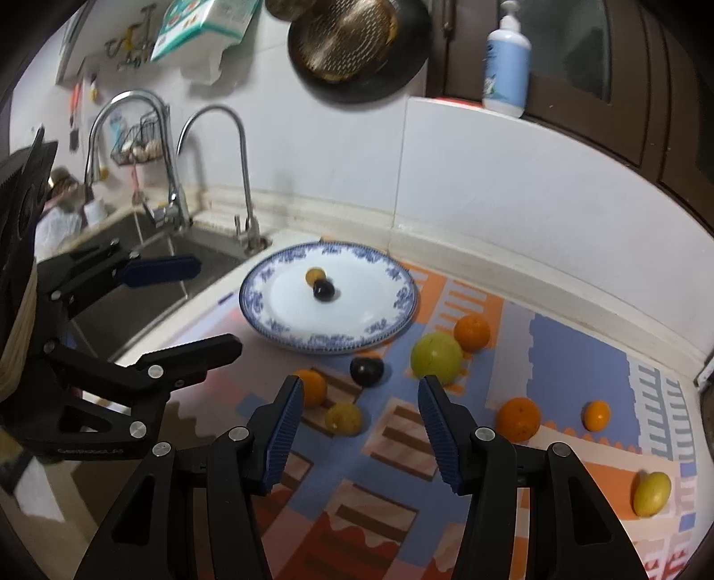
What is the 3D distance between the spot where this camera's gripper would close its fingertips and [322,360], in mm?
138

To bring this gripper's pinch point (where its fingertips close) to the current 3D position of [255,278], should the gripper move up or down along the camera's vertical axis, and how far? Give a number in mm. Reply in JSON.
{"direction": "up", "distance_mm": 73}

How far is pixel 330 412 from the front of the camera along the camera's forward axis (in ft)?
0.647

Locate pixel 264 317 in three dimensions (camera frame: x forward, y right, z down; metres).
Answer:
(0.287, -0.105, 0.011)

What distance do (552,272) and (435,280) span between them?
7.04 inches

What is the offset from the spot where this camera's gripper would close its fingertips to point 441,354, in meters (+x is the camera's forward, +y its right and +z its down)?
(0.095, 0.067, 0.004)

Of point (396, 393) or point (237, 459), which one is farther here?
point (396, 393)

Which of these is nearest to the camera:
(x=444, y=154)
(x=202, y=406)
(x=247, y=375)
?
(x=202, y=406)

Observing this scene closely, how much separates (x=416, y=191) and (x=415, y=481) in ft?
1.161

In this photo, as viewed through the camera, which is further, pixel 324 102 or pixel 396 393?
pixel 324 102

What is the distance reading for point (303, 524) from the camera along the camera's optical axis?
144 millimetres

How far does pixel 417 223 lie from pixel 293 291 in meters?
0.206

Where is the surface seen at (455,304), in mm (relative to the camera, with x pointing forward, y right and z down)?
(336, 119, -3)

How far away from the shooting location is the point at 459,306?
335 mm

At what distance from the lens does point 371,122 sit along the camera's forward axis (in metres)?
0.327

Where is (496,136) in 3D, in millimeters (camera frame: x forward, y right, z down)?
(265, 168, -213)

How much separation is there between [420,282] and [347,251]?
0.117 metres

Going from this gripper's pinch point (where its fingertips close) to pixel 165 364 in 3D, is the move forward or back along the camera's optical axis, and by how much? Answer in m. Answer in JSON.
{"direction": "back", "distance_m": 0.033}

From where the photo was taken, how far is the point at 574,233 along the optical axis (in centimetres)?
28.0

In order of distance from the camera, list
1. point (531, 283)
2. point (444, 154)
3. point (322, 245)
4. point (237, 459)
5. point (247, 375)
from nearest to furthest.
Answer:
1. point (237, 459)
2. point (247, 375)
3. point (444, 154)
4. point (531, 283)
5. point (322, 245)

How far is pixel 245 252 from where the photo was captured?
0.444m

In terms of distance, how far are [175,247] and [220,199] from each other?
158mm

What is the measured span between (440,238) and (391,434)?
288mm

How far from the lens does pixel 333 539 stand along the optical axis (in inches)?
5.39

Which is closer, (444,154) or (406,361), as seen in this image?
(406,361)

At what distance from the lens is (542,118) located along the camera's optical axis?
0.259 m

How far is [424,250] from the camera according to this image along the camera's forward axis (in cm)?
39.7
